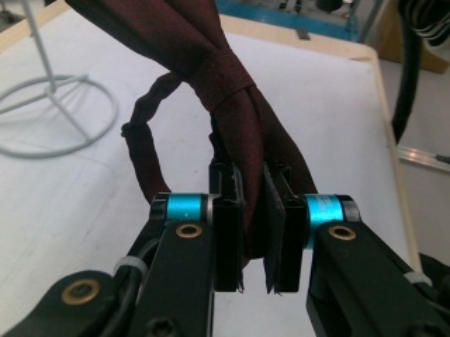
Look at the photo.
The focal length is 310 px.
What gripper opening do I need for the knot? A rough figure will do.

roughly 16 millimetres

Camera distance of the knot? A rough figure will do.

roughly 88 millimetres

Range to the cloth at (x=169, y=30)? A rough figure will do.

roughly 87 millimetres

